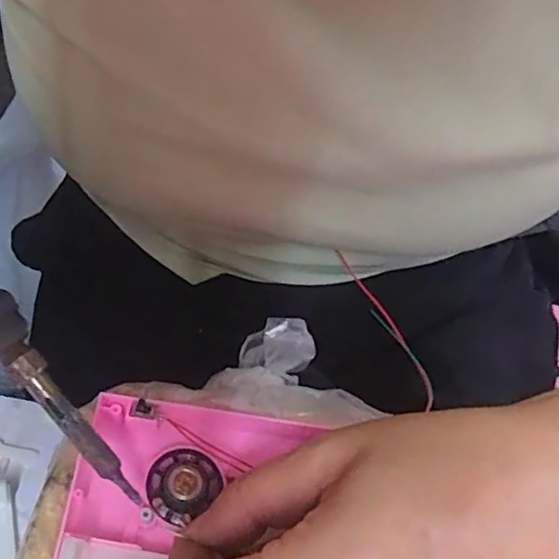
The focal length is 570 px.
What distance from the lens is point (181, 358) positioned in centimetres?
42.6

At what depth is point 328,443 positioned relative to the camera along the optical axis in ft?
0.585

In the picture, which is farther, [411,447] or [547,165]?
[547,165]

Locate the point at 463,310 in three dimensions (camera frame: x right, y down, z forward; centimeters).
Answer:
(11.1, 2.2, 39.7)

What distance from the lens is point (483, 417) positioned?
6.81 inches

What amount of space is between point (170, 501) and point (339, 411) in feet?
0.243

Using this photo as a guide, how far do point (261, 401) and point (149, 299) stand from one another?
0.229 meters

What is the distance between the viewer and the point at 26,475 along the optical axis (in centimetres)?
23.1

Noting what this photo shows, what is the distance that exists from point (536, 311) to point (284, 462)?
30.8 cm

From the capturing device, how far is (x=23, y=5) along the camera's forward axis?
0.217m

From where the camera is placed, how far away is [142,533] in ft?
0.651

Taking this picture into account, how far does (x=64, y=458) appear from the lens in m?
0.201

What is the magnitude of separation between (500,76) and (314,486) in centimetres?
14.1

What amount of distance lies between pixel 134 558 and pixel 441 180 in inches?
6.78

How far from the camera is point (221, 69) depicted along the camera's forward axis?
0.203m

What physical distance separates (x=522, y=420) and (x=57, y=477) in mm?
151

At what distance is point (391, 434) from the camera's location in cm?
17.0

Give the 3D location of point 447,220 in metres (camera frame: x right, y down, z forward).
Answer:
(0.063, -0.022, 0.252)

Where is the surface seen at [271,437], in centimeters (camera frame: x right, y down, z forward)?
(-0.5, 6.5, 23.1)
